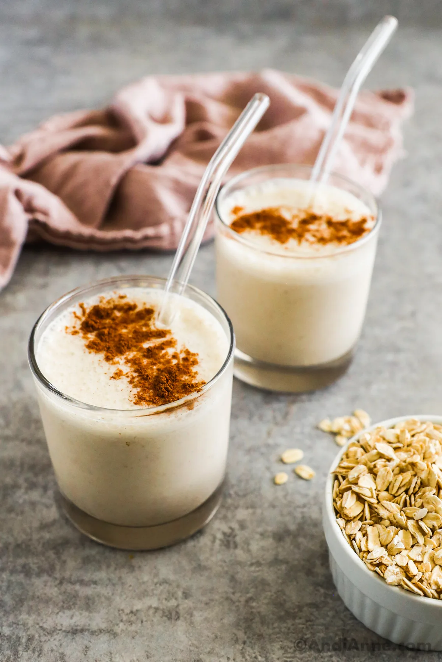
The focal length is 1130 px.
1. the glass base located at (141, 532) further than 80 centimetres from cam
Nope
2. What's the z-distance of the creamy beige smoothie located at (134, 404) from the camera? Round it. Don't use digits.
Forty-five centimetres
3. Of the glass rim located at (135, 410) and the point at (437, 363), is the latter farther from the camera?
Yep
4. nearer the camera? the point at (404, 360) or the point at (125, 312)
The point at (125, 312)
5. distance from camera to the glass tumbler located at (138, 447)? Round it. Don't use digits.
Forty-five centimetres
6. From the camera, how far is the bent glass straw located at (207, 200)? Round it. Don't use digits.
Fifty centimetres
